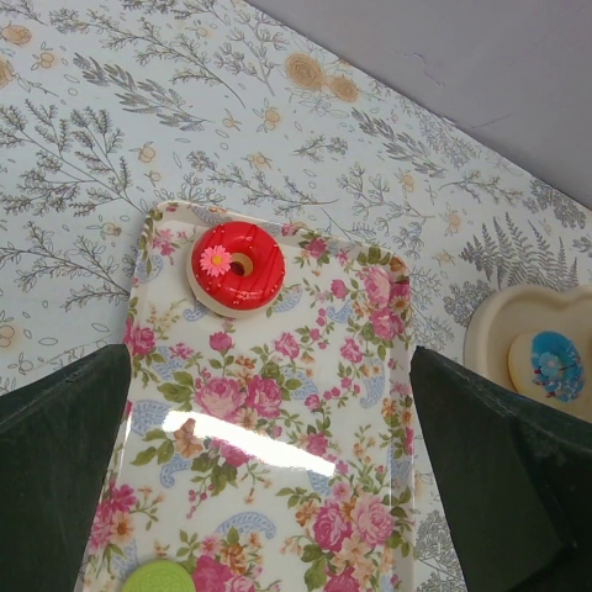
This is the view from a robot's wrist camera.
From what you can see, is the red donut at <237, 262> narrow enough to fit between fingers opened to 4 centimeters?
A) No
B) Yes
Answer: A
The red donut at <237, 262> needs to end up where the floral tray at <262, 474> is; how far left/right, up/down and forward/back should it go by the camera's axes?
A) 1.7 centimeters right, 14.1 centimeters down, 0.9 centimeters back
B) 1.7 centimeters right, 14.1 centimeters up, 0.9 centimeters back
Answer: A
